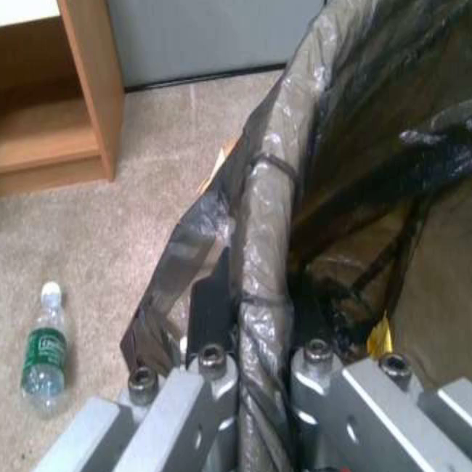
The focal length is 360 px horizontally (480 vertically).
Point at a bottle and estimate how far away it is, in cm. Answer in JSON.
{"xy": [46, 343], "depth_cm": 57.6}
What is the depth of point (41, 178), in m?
0.838
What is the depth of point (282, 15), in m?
0.958
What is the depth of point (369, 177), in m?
0.188
